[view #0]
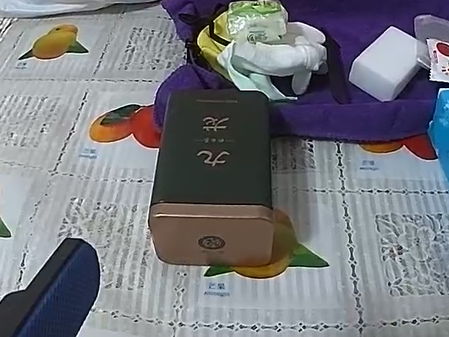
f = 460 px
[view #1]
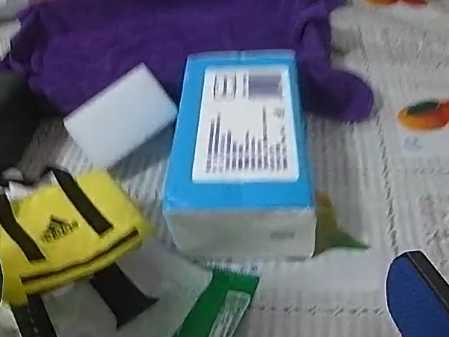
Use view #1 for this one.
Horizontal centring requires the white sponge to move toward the right.
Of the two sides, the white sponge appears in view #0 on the right.
